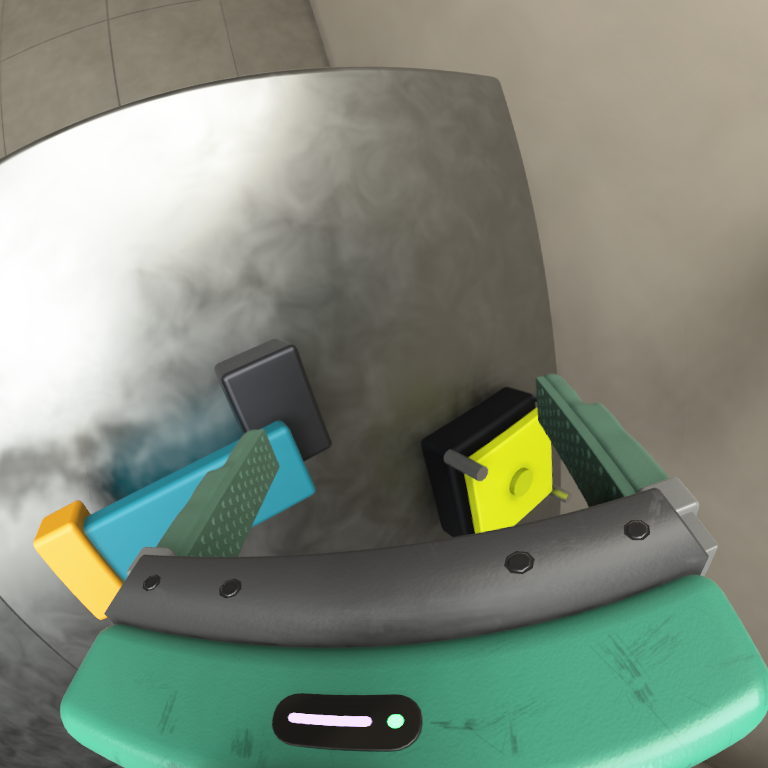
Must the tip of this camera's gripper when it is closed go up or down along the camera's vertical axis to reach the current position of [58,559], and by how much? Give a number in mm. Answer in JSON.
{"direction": "down", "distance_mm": 106}

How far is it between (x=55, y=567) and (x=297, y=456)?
209 millimetres

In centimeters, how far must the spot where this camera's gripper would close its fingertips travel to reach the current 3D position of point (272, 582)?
9.7

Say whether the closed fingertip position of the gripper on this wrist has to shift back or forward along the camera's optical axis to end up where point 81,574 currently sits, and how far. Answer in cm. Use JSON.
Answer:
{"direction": "forward", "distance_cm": 3.9}

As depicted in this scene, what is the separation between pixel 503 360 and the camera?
1.616 ft

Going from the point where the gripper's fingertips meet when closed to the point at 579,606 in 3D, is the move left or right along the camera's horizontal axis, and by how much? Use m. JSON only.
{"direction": "right", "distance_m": 0.021}

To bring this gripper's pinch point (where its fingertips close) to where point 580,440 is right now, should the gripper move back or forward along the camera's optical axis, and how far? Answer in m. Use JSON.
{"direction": "back", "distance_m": 0.052}

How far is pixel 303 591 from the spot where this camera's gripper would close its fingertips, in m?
0.098

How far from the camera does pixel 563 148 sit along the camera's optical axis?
0.624 meters

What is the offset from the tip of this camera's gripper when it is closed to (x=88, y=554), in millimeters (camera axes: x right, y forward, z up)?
(-212, 42, -102)

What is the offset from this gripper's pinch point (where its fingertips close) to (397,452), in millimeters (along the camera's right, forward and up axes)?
(9, 278, -61)

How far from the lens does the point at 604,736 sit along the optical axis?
24mm

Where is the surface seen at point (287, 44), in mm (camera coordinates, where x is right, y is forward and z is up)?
(-343, 959, 1206)

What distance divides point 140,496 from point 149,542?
0.117 ft

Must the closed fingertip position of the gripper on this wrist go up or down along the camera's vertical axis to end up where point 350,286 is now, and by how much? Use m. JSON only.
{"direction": "up", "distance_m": 0.110}

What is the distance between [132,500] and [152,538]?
1.24 inches

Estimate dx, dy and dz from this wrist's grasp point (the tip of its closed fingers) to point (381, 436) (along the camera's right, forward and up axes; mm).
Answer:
(-9, 262, -40)

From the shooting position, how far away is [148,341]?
0.892ft

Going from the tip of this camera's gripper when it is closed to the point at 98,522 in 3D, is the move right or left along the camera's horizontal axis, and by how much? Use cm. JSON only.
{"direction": "left", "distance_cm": 20.4}

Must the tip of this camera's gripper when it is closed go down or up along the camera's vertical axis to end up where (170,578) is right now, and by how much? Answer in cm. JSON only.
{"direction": "down", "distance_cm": 2.3}
